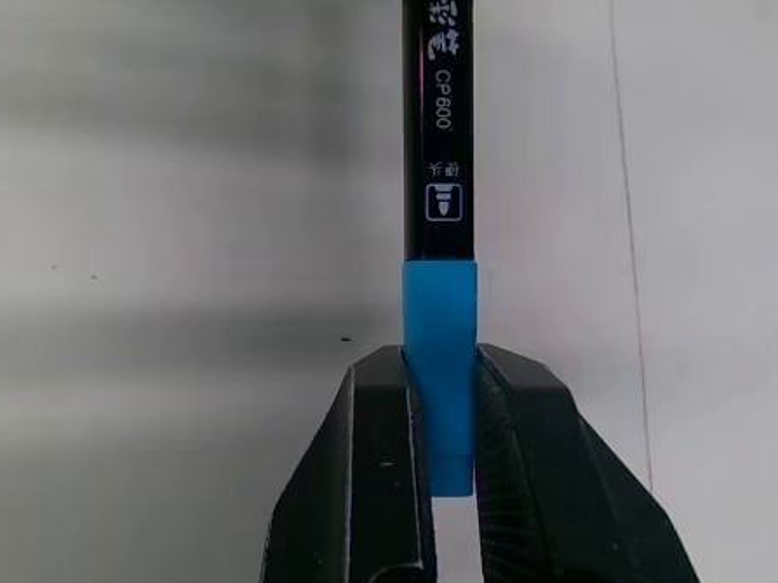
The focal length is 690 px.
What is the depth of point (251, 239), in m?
0.15
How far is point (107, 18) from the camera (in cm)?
14.4
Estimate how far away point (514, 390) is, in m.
0.08
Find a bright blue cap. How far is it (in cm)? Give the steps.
Pixel: (441, 331)
Edges: (441, 260), (441, 496)
Span in the image = 496 - 260 = 236 px
Real span ≈ 3.3 cm
Distance = focal length · real span / span in the image = 690 · 3.3 / 236 = 9.6 cm
